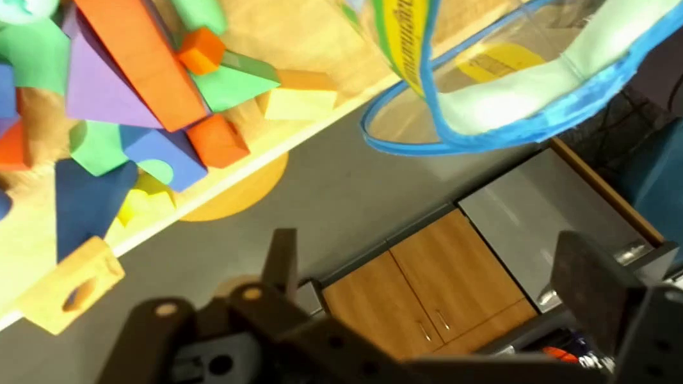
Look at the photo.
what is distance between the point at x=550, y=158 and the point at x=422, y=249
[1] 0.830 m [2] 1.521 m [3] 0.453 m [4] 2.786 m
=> [1] 0.830 m
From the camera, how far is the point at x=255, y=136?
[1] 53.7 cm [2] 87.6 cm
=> [1] 53.7 cm
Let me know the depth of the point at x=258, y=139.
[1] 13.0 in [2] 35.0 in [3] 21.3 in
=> [3] 21.3 in
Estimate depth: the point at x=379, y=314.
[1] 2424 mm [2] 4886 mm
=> [1] 2424 mm
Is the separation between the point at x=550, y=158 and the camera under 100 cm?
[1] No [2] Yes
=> [1] No
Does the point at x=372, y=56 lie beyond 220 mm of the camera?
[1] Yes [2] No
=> [1] Yes
